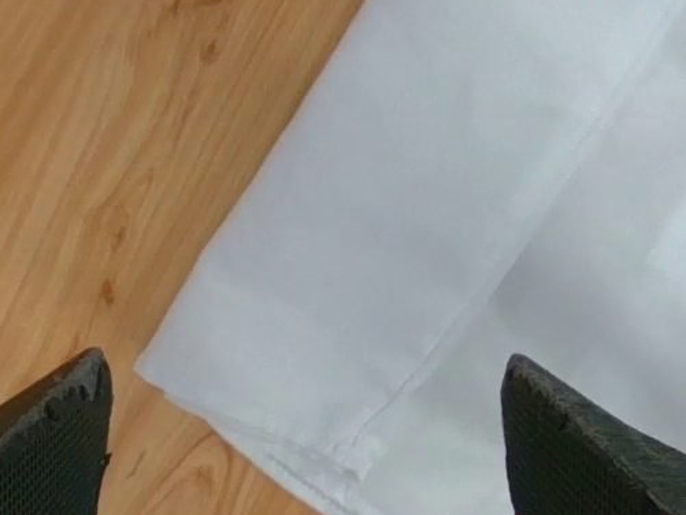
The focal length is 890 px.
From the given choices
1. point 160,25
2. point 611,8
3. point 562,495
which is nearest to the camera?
point 562,495

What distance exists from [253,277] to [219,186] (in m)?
0.04

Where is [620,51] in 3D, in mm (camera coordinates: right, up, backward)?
(92, 68, -299)

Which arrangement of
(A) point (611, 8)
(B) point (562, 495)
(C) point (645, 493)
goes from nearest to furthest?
(C) point (645, 493), (B) point (562, 495), (A) point (611, 8)

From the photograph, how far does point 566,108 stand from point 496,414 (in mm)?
108

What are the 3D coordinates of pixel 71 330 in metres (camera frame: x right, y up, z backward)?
(-0.104, -0.028, -0.335)

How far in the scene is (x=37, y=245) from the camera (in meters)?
0.34

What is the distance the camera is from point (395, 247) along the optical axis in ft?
1.03

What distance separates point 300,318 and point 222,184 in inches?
2.22

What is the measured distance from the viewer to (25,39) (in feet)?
1.08

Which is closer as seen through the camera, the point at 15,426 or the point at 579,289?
the point at 15,426

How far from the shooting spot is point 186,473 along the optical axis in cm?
33.2

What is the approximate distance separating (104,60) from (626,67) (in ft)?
0.60

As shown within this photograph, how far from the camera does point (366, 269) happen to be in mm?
317

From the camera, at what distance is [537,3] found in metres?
0.30

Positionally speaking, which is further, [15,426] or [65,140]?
[65,140]

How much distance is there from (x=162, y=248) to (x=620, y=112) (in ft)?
0.55

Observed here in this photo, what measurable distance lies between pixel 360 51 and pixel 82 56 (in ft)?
0.34

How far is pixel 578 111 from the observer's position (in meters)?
0.30

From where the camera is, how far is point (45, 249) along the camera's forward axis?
0.33 m

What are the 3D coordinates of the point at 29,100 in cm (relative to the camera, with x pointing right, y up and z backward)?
(-11.9, 5.9, -33.1)

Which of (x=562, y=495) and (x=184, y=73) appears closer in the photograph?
(x=562, y=495)

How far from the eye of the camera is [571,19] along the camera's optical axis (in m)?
0.30
